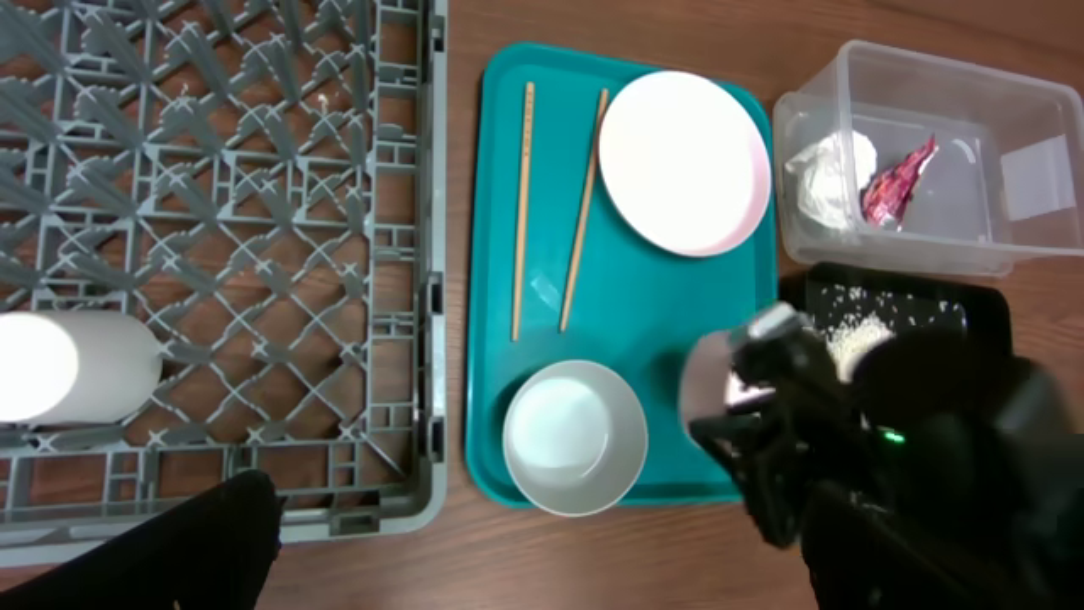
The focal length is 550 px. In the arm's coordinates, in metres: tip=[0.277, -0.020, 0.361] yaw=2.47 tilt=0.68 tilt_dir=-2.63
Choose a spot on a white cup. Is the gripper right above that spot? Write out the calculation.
White cup: at (80, 358)
Going straight down, the gripper lands at: (407, 420)
Offset right in the image ~ -0.183 m
Offset up in the image ~ 0.036 m
Image right, in the arm's axes = (cos(yaw), sin(yaw)) = (cos(2.47), sin(2.47)) = (-0.783, 0.622)
Image up, in the arm's axes = (-sin(yaw), cos(yaw)) = (-0.622, -0.783)
Move = offset right * image right + offset up * image up = -0.183 * (-0.783, 0.622) + 0.036 * (-0.622, -0.783) = (0.121, -0.142) m
New position = tip + move = (0.277, -0.020) + (0.121, -0.142) = (0.398, -0.162) m
Length of the move = sqrt(0.121**2 + (-0.142)**2) = 0.187 m
Lined up (within 0.02 m)? 0.187 >= 0.02, so no
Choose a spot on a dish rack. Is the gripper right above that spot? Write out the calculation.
Dish rack: at (224, 144)
Going straight down, the gripper lands at: (407, 420)
Offset right in the image ~ -0.149 m
Offset up in the image ~ 0.206 m
Image right, in the arm's axes = (cos(yaw), sin(yaw)) = (cos(2.47), sin(2.47)) = (-0.783, 0.622)
Image up, in the arm's axes = (-sin(yaw), cos(yaw)) = (-0.622, -0.783)
Move = offset right * image right + offset up * image up = -0.149 * (-0.783, 0.622) + 0.206 * (-0.622, -0.783) = (-0.011, -0.254) m
New position = tip + move = (0.277, -0.020) + (-0.011, -0.254) = (0.266, -0.274) m
Length of the move = sqrt((-0.011)**2 + (-0.254)**2) = 0.254 m
Lined up (within 0.02 m)? 0.254 >= 0.02, so no
